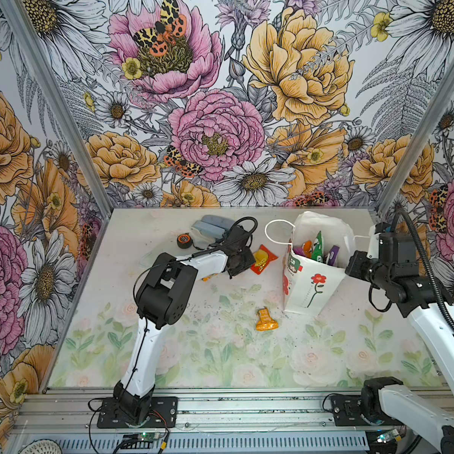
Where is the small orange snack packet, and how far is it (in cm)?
(265, 322), 90.0 cm
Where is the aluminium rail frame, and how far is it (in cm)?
(298, 412), 77.3 cm
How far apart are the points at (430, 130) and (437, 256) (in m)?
0.426
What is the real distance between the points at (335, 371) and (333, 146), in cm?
75.0
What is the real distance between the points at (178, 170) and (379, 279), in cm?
80.0
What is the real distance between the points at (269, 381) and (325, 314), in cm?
28.0
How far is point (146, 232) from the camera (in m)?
1.154
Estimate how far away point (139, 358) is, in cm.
61.7
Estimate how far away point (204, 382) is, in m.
0.806
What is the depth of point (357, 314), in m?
0.938
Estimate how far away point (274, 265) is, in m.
1.045
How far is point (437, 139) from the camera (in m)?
0.949
